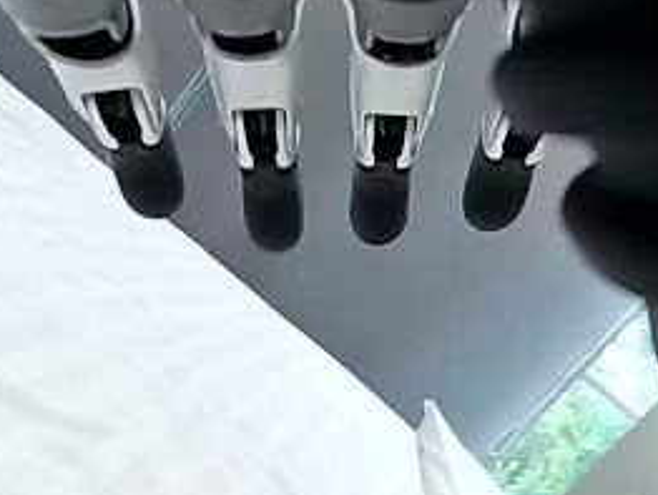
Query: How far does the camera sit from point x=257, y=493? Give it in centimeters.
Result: 60.5 cm
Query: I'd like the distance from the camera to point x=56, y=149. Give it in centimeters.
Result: 111.3 cm
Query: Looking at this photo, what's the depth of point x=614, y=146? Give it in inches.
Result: 2.6 in
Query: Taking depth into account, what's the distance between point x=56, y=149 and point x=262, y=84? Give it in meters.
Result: 1.011 m
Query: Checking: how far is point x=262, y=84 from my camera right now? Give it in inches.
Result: 6.6 in
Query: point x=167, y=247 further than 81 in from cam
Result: No
